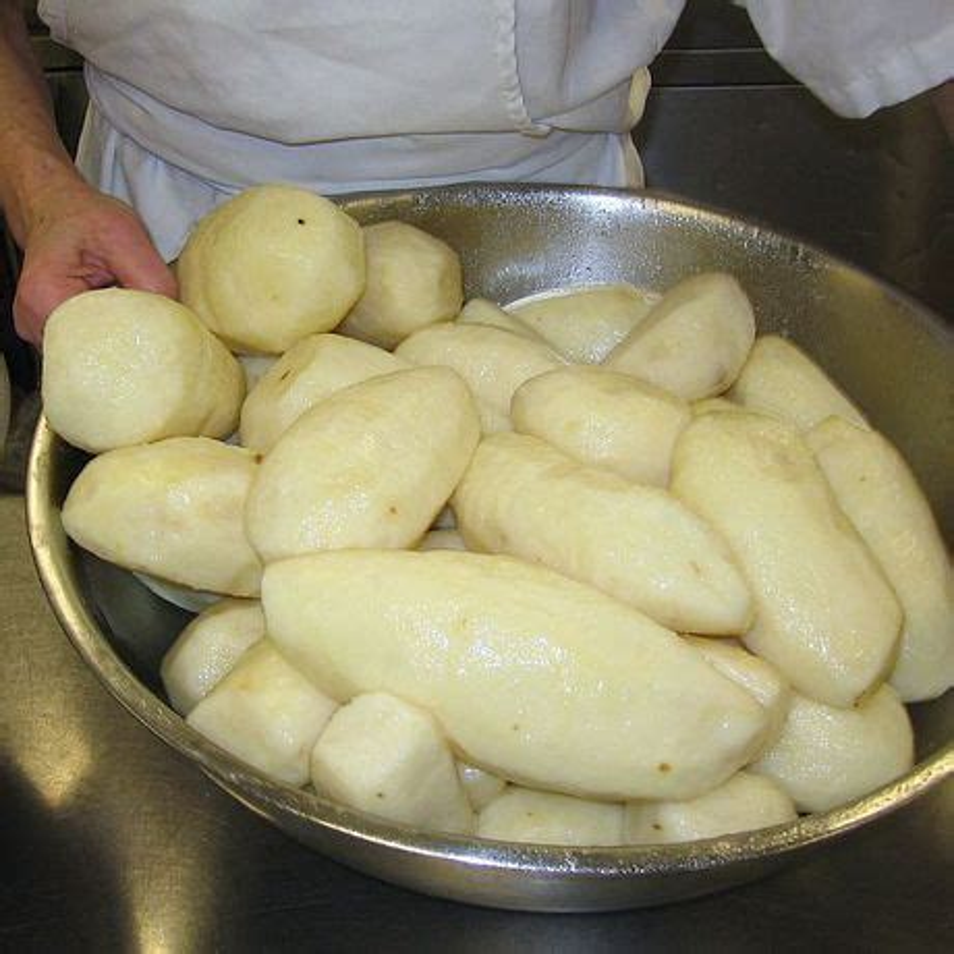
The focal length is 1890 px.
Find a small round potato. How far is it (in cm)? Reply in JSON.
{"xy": [135, 372], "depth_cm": 76.4}
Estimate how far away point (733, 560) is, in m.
0.712
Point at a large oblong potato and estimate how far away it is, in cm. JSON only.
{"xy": [517, 670], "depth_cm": 66.8}
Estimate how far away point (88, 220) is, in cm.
86.6
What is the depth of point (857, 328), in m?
0.886
